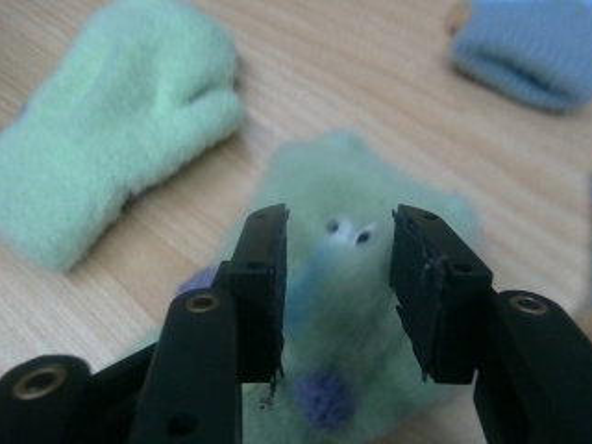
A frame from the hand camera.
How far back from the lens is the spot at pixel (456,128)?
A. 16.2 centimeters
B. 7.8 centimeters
A
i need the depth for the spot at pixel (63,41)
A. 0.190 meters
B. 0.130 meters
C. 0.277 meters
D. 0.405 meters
A
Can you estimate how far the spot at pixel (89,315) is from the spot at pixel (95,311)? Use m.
0.002 meters
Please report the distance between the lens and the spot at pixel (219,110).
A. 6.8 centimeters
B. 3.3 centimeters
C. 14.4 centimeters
C
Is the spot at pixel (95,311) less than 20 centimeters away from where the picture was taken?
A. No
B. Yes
B
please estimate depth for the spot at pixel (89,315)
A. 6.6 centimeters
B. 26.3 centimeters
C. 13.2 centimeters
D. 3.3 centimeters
C
